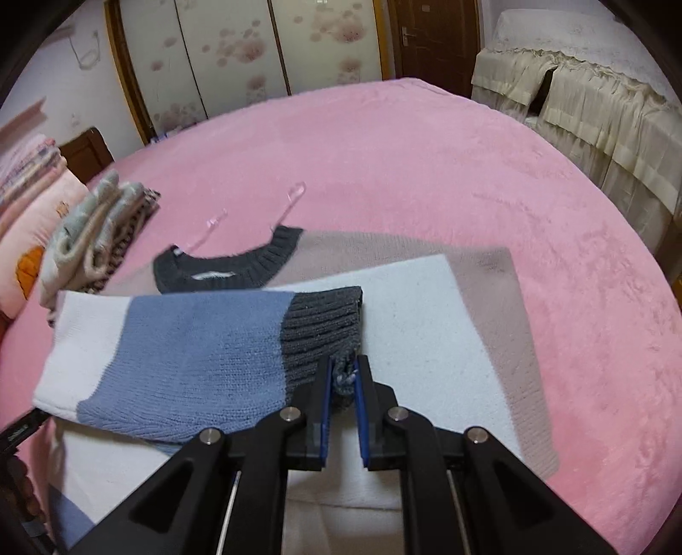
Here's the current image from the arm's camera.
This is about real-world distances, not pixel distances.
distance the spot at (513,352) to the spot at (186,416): 20.3 cm
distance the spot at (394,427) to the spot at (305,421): 2.8 cm
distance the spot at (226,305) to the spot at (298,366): 7.8 cm
